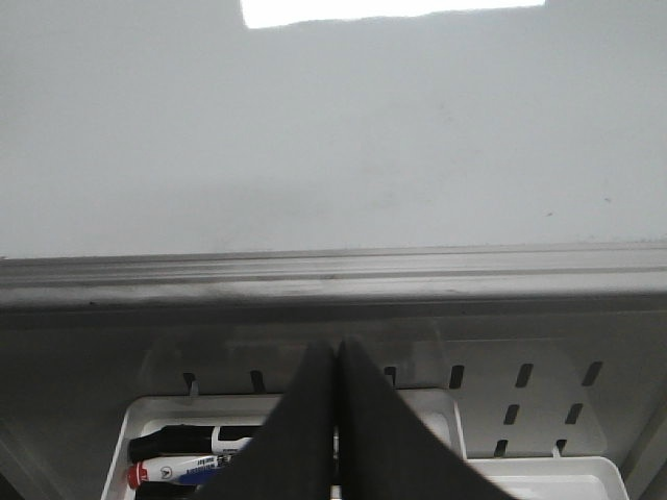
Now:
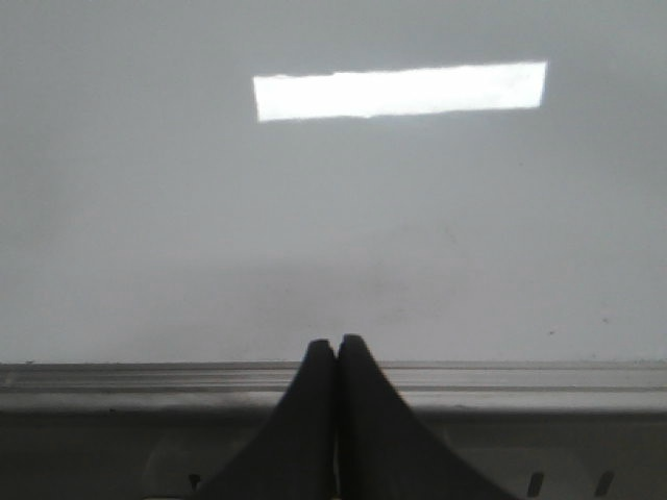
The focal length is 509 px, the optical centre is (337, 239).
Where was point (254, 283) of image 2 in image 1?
[234, 171]
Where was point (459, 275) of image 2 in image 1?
[453, 157]
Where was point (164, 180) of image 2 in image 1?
[128, 59]
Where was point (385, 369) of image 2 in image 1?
[374, 256]
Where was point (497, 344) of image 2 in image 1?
[492, 228]
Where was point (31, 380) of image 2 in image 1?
[5, 275]
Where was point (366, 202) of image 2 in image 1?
[353, 79]
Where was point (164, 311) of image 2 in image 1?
[139, 202]
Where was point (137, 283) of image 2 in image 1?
[108, 173]
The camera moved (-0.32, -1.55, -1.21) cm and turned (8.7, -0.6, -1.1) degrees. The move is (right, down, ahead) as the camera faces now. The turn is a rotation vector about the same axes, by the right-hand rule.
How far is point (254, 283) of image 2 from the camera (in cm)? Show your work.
Match in image 1: (234, 171)
Lens distortion: small
With the camera's turn undone = (234, 171) rotated by (-8.7, 0.6, 1.1) degrees = (241, 247)
Disparity in y = 247 - 283 = -36 px
Pixels from centre = 247 - 239 = 8 px
Depth = (focal length * move down - pixels from centre * move ahead) / disparity = (509 * (-1.55) - 8 * (-1.21)) / (-36) = (-788.95 - (-9.68)) / (-36) = -779.27 / (-36) = 21.6 cm
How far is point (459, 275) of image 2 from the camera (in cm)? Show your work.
Match in image 1: (453, 157)
Lens distortion: small
With the camera's turn undone = (453, 157) rotated by (-8.7, 0.6, 1.1) degrees = (458, 237)
Disparity in y = 237 - 275 = -38 px
Pixels from centre = 237 - 239 = -2 px
Depth = (focal length * move down - pixels from centre * move ahead) / disparity = (509 * (-1.55) - (-2) * (-1.21)) / (-38) = (-788.95 - 2.42) / (-38) = -791.37 / (-38) = 20.8 cm
